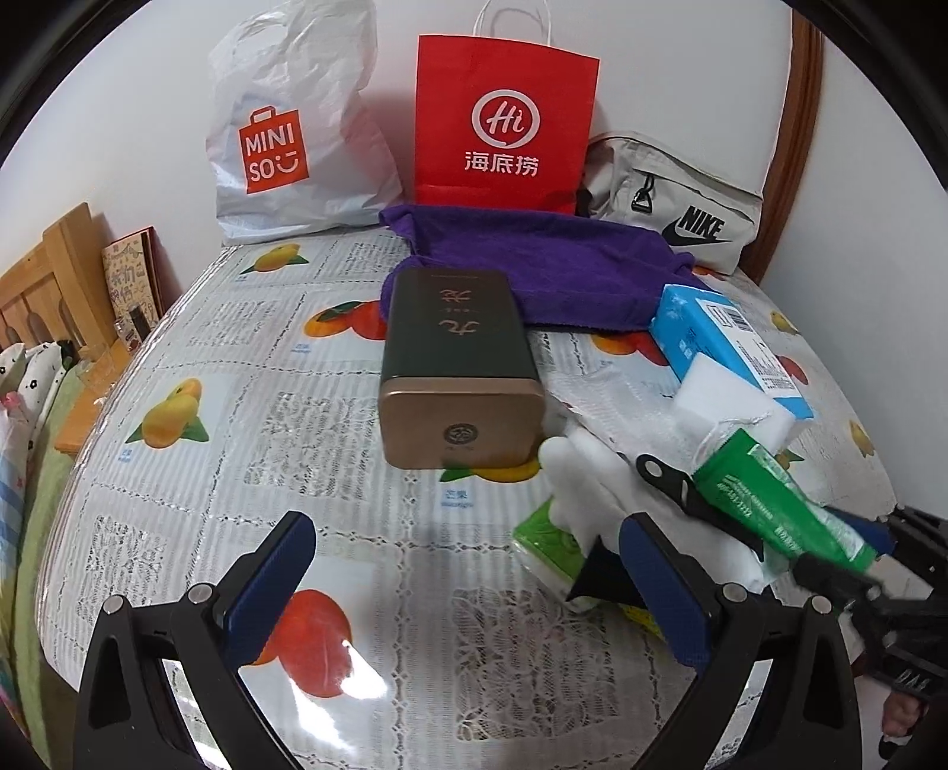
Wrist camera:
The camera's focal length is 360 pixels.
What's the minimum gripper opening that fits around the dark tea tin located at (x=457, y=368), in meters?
Close to 0.075 m.
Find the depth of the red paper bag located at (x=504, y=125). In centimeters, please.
It's roughly 35.1 cm from the lens.
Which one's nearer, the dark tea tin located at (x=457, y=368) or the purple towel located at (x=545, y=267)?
The nearer one is the dark tea tin.
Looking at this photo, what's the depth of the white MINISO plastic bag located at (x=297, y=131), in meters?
It's 0.271 m away.
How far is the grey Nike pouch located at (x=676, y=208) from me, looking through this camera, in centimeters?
The grey Nike pouch located at (x=676, y=208) sits about 40.8 cm away.
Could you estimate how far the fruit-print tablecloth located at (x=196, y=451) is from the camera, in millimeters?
I'd estimate 189 mm.
